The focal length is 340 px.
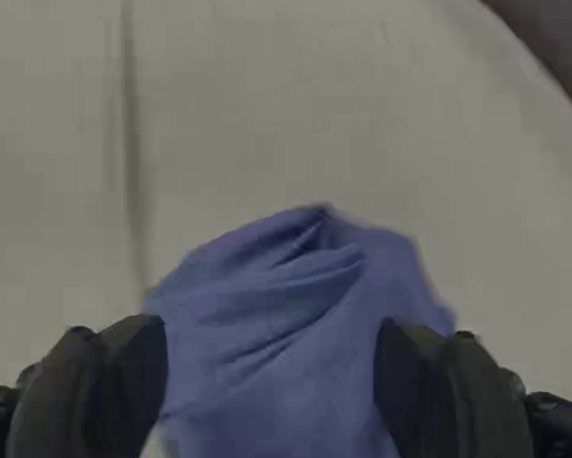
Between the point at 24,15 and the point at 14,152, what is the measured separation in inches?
11.77

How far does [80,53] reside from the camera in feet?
1.096

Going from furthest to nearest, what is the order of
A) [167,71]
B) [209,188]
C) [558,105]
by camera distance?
[558,105], [167,71], [209,188]

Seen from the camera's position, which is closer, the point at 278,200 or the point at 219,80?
the point at 278,200

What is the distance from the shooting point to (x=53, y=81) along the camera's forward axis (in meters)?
0.307

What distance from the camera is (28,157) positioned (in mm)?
264

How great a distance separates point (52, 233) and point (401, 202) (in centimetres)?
32.5

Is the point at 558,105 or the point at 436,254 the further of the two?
the point at 558,105

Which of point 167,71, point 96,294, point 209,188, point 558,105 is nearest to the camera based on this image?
point 96,294

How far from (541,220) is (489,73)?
31.4 centimetres

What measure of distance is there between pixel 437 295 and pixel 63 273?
1.048 ft

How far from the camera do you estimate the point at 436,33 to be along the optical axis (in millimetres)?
537

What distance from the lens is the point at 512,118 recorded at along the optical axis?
1.496 feet

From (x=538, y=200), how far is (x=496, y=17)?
26.55 inches

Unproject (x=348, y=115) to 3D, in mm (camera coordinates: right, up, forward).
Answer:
(73, 129, 371)

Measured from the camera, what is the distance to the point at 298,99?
367mm

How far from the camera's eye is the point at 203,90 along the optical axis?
344 millimetres

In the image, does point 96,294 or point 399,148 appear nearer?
point 96,294

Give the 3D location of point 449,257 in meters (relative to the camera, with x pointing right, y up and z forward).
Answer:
(0.161, -0.032, 0.313)

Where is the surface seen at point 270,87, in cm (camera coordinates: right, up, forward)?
(-1.7, 16.2, 36.7)

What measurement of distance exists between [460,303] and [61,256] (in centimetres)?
35.1

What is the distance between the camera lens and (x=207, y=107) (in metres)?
0.333

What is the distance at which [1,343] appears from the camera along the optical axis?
0.196m
